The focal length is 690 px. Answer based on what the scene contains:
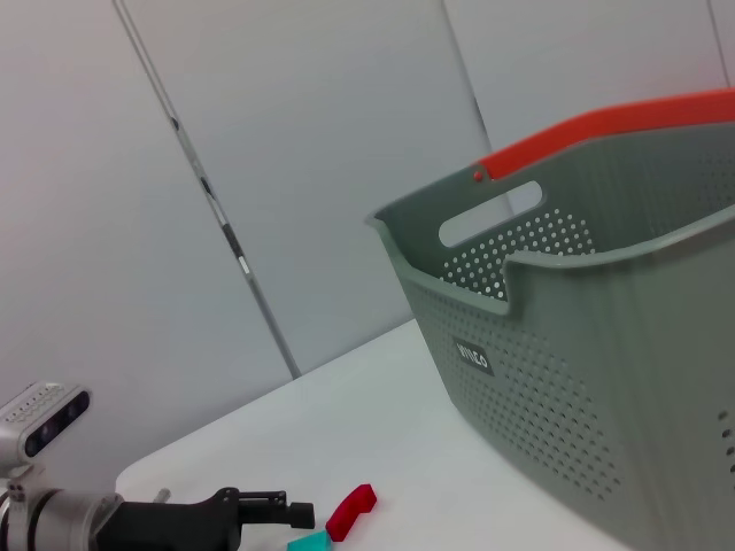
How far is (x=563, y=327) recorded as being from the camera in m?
0.35

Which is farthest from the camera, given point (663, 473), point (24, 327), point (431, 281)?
point (24, 327)

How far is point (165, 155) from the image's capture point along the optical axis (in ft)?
2.67

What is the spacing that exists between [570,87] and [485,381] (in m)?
0.40

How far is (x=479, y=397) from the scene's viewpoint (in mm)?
529

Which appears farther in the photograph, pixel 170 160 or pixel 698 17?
pixel 170 160

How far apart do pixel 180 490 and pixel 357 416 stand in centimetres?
19.9

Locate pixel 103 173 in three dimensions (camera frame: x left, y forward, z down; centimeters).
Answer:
(30.8, 79.7, -11.8)

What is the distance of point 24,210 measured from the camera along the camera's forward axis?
781 mm

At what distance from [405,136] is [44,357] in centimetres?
51.3

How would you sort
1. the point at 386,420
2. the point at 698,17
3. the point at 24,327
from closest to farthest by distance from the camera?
the point at 698,17 < the point at 386,420 < the point at 24,327

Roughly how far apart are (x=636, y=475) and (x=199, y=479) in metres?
0.50

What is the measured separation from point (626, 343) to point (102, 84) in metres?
0.67

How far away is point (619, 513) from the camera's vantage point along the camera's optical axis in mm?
397

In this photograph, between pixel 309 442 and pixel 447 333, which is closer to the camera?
pixel 447 333

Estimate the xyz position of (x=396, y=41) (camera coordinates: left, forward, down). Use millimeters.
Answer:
(-27, 872, -294)

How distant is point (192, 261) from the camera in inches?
33.23

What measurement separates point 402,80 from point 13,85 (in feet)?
1.46

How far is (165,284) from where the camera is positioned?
2.757ft

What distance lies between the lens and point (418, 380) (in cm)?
74.4

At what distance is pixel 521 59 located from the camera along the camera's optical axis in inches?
31.35

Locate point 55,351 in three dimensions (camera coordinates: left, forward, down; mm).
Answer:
(373, 821, 87)
